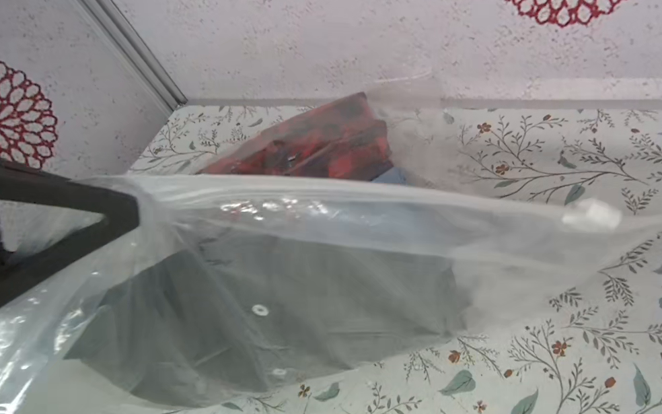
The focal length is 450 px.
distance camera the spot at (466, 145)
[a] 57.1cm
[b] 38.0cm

[a] 57.1cm

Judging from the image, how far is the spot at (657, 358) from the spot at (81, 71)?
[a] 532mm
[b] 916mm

[b] 916mm

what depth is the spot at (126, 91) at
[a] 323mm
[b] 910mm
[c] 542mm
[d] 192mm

[b] 910mm

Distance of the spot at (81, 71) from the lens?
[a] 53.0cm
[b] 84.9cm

[b] 84.9cm

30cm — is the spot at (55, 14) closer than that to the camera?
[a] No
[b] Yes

[a] No

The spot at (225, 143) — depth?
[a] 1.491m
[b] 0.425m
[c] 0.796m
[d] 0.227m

[c] 0.796m

